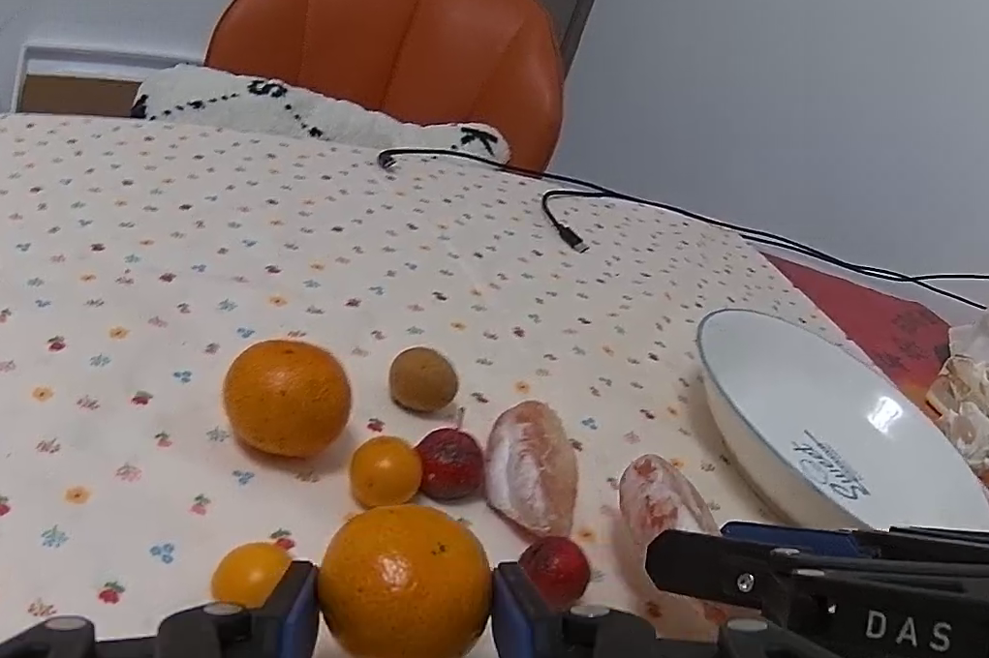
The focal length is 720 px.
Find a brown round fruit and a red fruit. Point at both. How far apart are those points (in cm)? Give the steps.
Brown round fruit: pixel (424, 384), depth ≈ 28.2 cm
Red fruit: pixel (451, 454), depth ≈ 24.8 cm
Difference in the image plane ≈ 2.7 cm
Depth difference = 28.2 - 24.8 = 3.4 cm
Distance = √(difference in the image plane² + depth difference²) = √(2.7² + 3.4²) = 4.3 cm
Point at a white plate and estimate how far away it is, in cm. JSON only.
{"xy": [833, 445], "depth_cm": 37.2}
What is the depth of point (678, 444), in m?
0.329
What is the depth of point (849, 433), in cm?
38.3
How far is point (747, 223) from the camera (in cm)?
124.5
